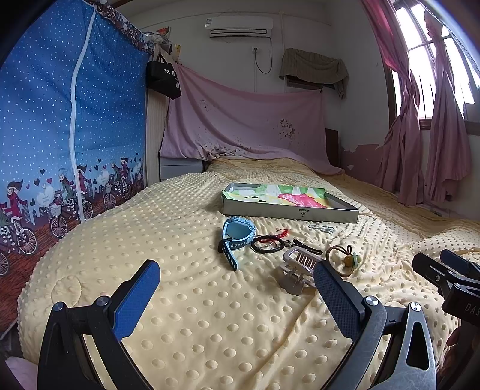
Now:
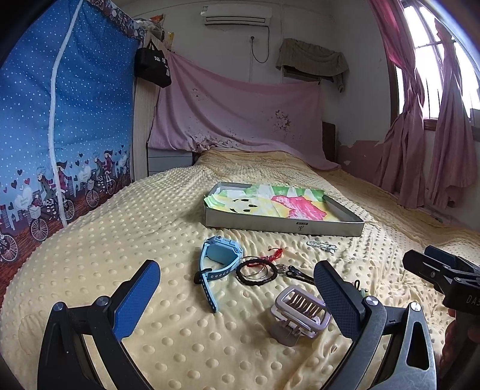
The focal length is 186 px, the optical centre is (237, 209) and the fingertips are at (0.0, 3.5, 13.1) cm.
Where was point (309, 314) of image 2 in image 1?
[312, 268]
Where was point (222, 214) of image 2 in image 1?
[237, 203]
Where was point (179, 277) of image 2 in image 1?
[205, 246]
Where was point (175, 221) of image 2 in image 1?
[197, 210]
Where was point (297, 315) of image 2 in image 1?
[301, 266]
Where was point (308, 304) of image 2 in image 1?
[310, 261]
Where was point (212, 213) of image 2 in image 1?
[229, 202]
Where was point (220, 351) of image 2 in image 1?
[240, 296]
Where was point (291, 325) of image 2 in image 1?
[296, 273]
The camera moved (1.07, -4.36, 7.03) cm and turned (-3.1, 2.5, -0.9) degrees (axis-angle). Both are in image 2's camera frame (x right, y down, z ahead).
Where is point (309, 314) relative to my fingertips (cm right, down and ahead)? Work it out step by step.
Match in image 1: (312, 268)
Lens distortion: too large to triangulate
Estimated depth ≈ 16.2 cm
Right of the camera ≈ 7.7 cm
Down from the camera ≈ 11.2 cm
Offset = (right, down, depth) - fingertips = (7.7, 11.2, 16.2) - (0.0, 3.5, 13.1) = (7.7, 7.7, 3.1) cm
Would the fingertips close on that exact spot? no
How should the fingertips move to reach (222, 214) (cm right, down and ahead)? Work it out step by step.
Match in image 1: (237, 203)
Lens distortion: small
Corrected for the turn = (237, 203) rotated by (3.1, -2.5, 0.9) degrees = (229, 193)
Shift in y = 193 - 214 = -21 px
Pixels from centre = 193 - 209 = -16 px
Depth = (focal length * move down - pixels from centre * move ahead) / shift = (186 * (-4.36) - (-16) * 7.03) / (-21) = (-810.96 - (-112.48)) / (-21) = -698.48 / (-21) = 33.3 cm
Right of the camera = (x - centre x) * depth / focal length = (222 - 237) * 33.3 / 186 = -2.7 cm
Down from the camera = (y - centre y) * depth / focal length = (214 - 209) * 33.3 / 186 = 0.9 cm
Offset = (right, down, depth) - fingertips = (-2.7, 0.9, 33.3) - (0.0, 3.5, 13.1) = (-2.7, -2.6, 20.2) cm
Would the fingertips close on that exact spot? no
